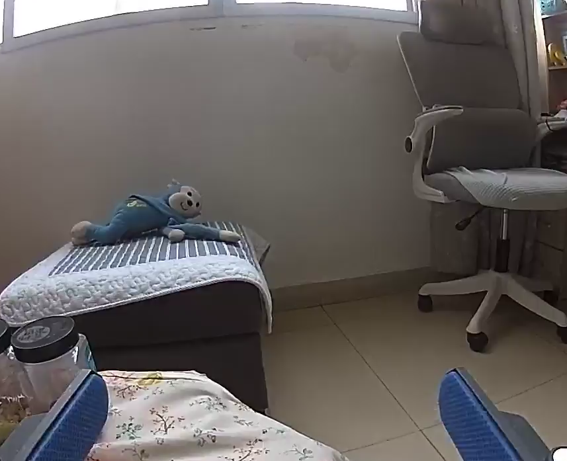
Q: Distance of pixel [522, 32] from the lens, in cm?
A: I'd say 123.3 centimetres.
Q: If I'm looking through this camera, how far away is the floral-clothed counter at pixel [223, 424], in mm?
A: The floral-clothed counter at pixel [223, 424] sits about 488 millimetres away.
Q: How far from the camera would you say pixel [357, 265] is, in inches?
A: Roughly 58.8 inches from the viewpoint.
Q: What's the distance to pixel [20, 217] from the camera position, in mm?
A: I'd say 1188 millimetres.
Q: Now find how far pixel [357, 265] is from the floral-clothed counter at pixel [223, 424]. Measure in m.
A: Close to 1.073 metres.
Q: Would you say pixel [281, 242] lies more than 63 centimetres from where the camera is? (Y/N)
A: Y.
